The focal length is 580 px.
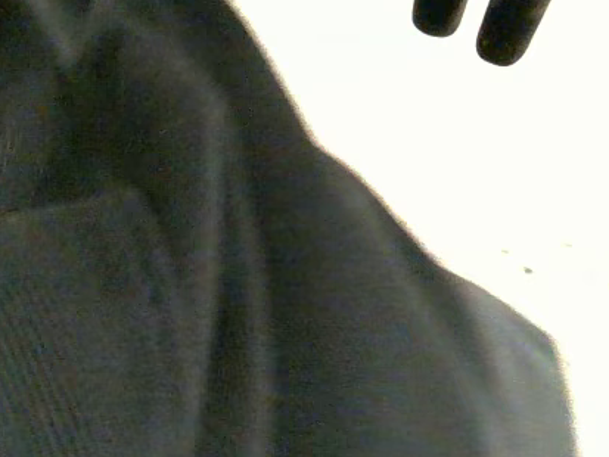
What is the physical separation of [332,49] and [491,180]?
210 mm

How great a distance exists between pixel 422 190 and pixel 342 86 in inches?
5.37

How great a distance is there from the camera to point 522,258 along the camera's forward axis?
1.718 ft

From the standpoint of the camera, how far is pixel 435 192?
55.1 centimetres

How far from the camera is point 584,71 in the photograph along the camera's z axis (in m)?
0.538

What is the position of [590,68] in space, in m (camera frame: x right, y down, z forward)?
(0.259, -0.146, 0.538)

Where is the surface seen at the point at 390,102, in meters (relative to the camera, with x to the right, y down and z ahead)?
(0.084, -0.125, 0.578)

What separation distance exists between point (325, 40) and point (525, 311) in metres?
0.330

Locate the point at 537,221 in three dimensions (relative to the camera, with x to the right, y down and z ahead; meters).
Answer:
(0.204, -0.007, 0.526)

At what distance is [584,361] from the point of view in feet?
1.635

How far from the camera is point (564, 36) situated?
1.798 ft

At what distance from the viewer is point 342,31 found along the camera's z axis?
0.604 m

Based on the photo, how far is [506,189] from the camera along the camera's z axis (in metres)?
0.537

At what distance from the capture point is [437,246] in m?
0.544

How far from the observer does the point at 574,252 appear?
0.515 m

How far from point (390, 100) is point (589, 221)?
0.209 metres
